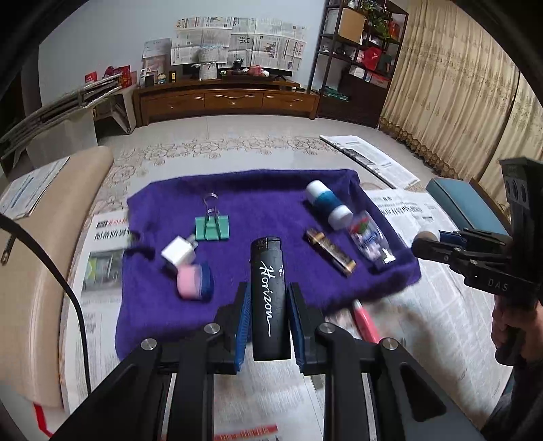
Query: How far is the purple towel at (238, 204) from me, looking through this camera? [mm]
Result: 298 mm
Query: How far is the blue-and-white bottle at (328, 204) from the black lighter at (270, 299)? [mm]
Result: 199 mm
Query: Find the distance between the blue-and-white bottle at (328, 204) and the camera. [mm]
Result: 278 mm
